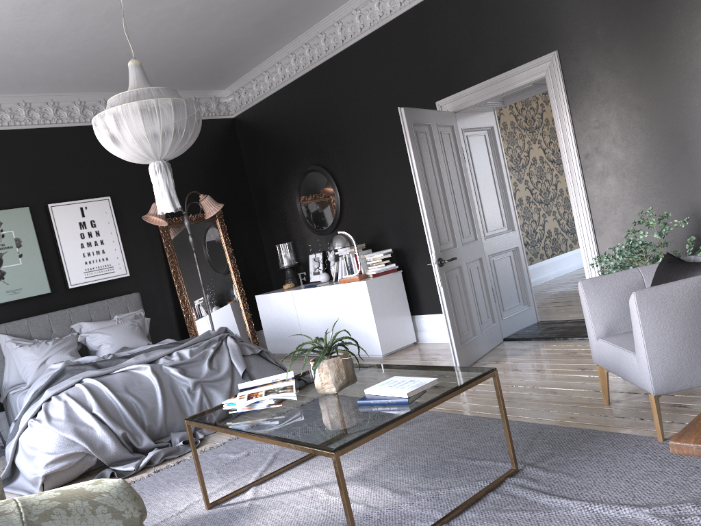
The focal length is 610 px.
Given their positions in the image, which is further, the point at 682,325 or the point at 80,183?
the point at 80,183

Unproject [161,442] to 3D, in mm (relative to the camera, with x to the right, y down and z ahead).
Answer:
(-1572, 1391, 5059)

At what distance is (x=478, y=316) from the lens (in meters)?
5.86

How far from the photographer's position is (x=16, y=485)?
491 cm

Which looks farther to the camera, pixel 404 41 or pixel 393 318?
pixel 393 318

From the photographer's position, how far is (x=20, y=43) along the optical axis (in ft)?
19.3

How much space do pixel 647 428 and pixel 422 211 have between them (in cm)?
259

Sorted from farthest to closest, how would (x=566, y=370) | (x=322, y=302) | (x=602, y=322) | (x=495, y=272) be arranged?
1. (x=322, y=302)
2. (x=495, y=272)
3. (x=566, y=370)
4. (x=602, y=322)

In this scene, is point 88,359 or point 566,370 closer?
point 566,370

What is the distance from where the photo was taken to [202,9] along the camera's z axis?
19.8ft

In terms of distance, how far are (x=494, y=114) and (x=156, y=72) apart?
4159 millimetres

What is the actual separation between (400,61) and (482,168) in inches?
56.3

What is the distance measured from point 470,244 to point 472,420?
2255 mm

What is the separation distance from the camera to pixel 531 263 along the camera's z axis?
31.5 ft

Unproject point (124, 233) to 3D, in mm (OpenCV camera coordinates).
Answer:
(-2955, -540, 7951)

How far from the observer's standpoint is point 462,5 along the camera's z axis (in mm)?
5737

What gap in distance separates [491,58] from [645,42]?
1403 mm

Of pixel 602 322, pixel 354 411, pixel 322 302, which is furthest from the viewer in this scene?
pixel 322 302

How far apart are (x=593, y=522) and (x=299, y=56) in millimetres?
6545

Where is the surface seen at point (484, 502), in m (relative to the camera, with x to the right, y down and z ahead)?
(0.64, 1.08, 2.89)

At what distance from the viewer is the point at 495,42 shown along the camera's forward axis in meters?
5.55

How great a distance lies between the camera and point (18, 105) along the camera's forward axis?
724cm

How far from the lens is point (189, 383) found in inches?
210
